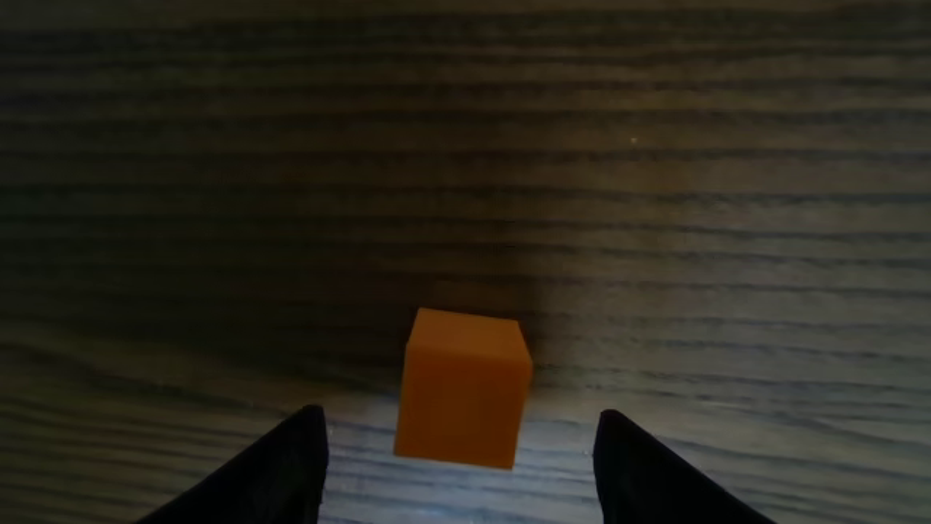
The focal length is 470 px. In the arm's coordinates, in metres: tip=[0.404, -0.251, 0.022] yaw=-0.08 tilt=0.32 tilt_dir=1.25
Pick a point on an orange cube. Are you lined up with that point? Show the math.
Orange cube: at (467, 361)
Spot straight below the gripper: (456, 435)
Gap right in the picture ≈ 0.002 m
Gap up in the picture ≈ 0.016 m
Picture right, in the arm's axes = (cos(yaw), sin(yaw)) = (cos(-0.08), sin(-0.08)) = (0.997, -0.080)
Picture up, in the arm's axes = (-sin(yaw), cos(yaw)) = (0.080, 0.997)
Move = gap right * picture right + gap up * picture up = 0.002 * (0.997, -0.080) + 0.016 * (0.080, 0.997) = (0.003, 0.016) m
Goal = tip + move = (0.404, -0.251) + (0.003, 0.016) = (0.407, -0.235) m
Distance to move = sqrt(0.003^2 + 0.016^2) = 0.016 m
Lined up (within 0.02 m)? 0.016 < 0.02, so yes
